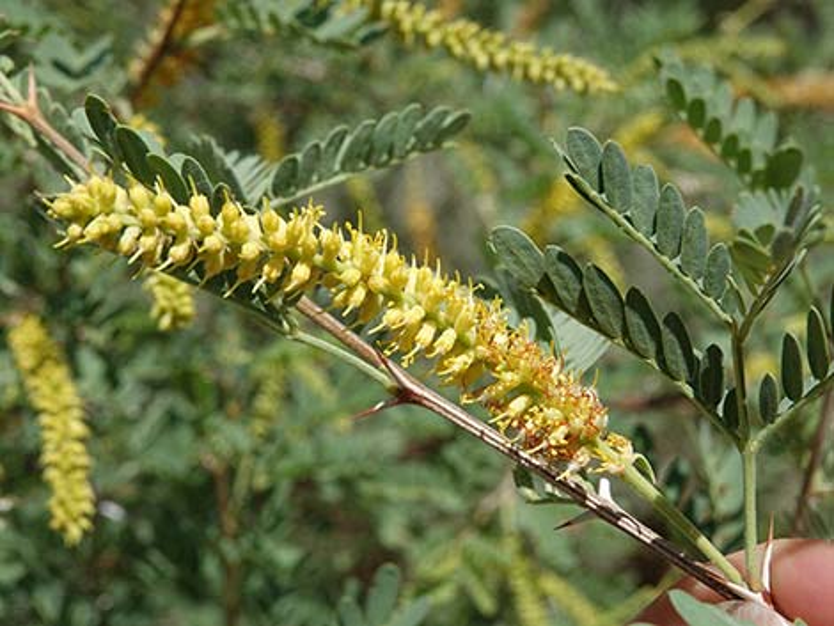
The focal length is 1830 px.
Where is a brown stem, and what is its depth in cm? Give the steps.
Position in the image: (464, 421)
Endpoints: (0, 101), (740, 596)
Size in pixels = √((740 - 0)² + (596 - 101)²) = 890 px
Physical size ≈ 9.5 cm
Depth = focal length · physical size / size in pixels = 1830 · 9.5 / 890 = 19.5 cm
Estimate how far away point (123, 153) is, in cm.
19.4
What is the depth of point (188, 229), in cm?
18.1
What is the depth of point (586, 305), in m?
0.201
